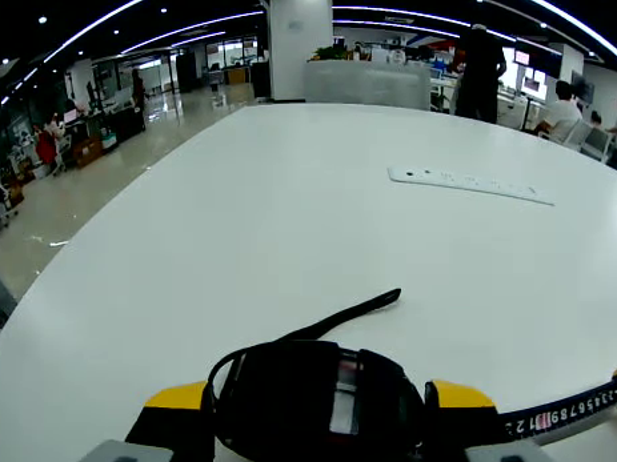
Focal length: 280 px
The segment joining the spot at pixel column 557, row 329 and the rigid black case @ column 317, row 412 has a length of 9.5in.
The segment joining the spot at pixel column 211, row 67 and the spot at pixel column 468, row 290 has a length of 266.8in.
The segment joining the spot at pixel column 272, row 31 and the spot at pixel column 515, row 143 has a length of 200.8in.
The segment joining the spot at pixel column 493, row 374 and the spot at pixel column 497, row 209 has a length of 10.3in.
